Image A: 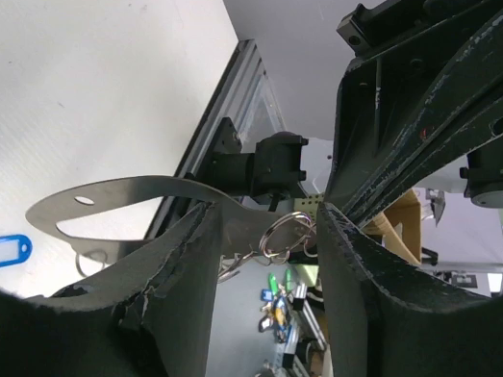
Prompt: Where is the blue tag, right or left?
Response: left

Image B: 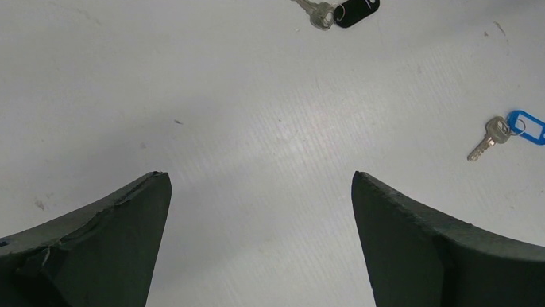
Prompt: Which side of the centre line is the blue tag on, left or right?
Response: right

